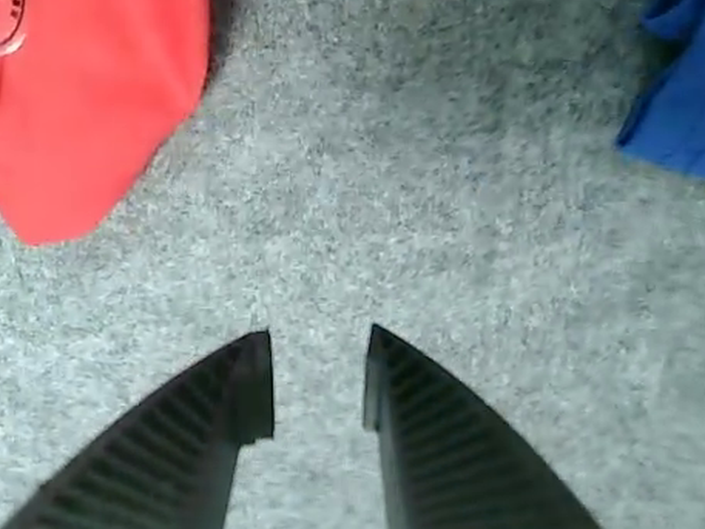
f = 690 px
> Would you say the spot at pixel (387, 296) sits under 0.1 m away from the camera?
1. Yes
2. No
2. No
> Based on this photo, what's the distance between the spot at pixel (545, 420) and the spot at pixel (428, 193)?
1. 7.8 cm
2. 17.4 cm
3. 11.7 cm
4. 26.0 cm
1. 7.8 cm
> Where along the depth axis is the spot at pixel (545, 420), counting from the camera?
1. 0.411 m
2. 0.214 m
2. 0.214 m
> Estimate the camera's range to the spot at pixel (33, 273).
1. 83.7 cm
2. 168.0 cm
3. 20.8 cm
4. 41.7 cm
3. 20.8 cm
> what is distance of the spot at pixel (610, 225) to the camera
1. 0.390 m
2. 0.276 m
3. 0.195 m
3. 0.195 m
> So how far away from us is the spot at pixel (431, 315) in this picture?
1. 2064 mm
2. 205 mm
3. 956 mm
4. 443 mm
2. 205 mm
